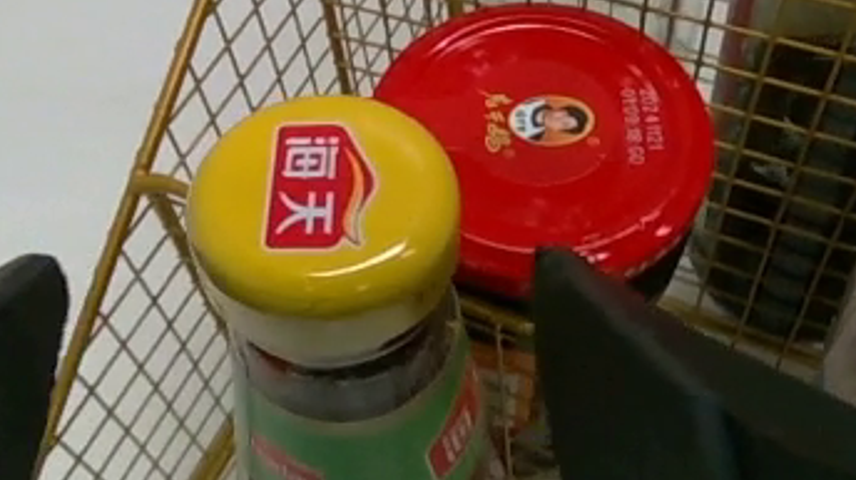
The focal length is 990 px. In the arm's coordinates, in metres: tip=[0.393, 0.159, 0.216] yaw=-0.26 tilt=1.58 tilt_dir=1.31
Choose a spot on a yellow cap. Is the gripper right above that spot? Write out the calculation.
Yellow cap: at (322, 205)
Spot straight below the gripper: (296, 271)
Gap right in the picture ~ 0.010 m
Gap up in the picture ~ -0.010 m (measured in the arm's xy plane; from this camera angle, the point appears above the landing spot)
Picture right, in the arm's axes = (cos(yaw), sin(yaw)) = (cos(-0.26), sin(-0.26)) = (0.966, -0.257)
Picture up, in the arm's axes = (-sin(yaw), cos(yaw)) = (0.257, 0.966)
Move = gap right * picture right + gap up * picture up = 0.010 * (0.966, -0.257) + (-0.010) * (0.257, 0.966) = (0.007, -0.012) m
Target = tip + move = (0.393, 0.159) + (0.007, -0.012) = (0.400, 0.147) m
Distance to move = sqrt(0.007**2 + (-0.012)**2) = 0.014 m
Lined up (within 0.02 m)? 0.014 < 0.02, so yes
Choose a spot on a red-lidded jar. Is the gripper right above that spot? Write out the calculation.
Red-lidded jar: at (571, 125)
Spot straight below the gripper: (296, 271)
Gap right in the picture ~ 0.048 m
Gap up in the picture ~ 0.043 m
Picture right, in the arm's axes = (cos(yaw), sin(yaw)) = (cos(-0.26), sin(-0.26)) = (0.966, -0.257)
Picture up, in the arm's axes = (-sin(yaw), cos(yaw)) = (0.257, 0.966)
Move = gap right * picture right + gap up * picture up = 0.048 * (0.966, -0.257) + 0.043 * (0.257, 0.966) = (0.057, 0.029) m
Target = tip + move = (0.393, 0.159) + (0.057, 0.029) = (0.450, 0.188) m
Distance to move = sqrt(0.057**2 + 0.029**2) = 0.064 m
Lined up (within 0.02 m)? 0.064 >= 0.02, so no
